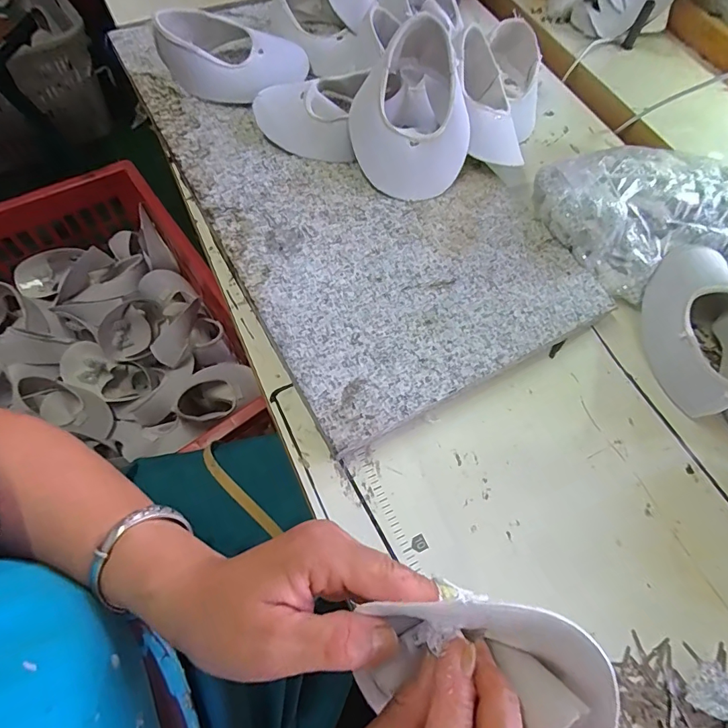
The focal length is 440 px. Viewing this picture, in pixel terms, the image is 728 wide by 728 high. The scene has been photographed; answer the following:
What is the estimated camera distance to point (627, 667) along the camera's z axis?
0.306 m

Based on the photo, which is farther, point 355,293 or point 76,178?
point 76,178

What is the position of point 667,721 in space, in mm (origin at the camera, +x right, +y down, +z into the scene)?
(199, 235, 290)

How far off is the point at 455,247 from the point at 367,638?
34.6 cm

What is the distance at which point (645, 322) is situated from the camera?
42.8 centimetres

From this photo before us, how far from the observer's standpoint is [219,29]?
51.5 centimetres

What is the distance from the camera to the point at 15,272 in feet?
2.955

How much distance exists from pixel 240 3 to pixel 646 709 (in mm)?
872

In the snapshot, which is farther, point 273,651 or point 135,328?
point 135,328

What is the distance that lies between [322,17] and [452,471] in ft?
1.975

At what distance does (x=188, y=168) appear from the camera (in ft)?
1.475

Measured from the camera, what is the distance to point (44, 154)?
134.0 cm

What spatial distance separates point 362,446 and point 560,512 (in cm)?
16.6

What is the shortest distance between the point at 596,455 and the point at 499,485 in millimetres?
91

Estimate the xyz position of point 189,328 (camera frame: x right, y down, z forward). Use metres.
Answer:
(-0.330, -0.068, 0.835)

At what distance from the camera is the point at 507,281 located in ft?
1.372

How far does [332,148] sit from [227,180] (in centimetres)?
11.4

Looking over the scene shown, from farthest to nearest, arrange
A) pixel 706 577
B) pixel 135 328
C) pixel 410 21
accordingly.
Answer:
pixel 135 328 → pixel 410 21 → pixel 706 577

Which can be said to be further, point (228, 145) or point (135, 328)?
point (135, 328)

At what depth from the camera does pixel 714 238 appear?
16.93 inches

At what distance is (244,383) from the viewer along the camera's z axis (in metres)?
0.812

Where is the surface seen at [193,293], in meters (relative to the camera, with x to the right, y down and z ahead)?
(-0.351, -0.145, 0.907)

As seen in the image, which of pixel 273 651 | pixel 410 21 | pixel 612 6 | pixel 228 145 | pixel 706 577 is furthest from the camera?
pixel 612 6
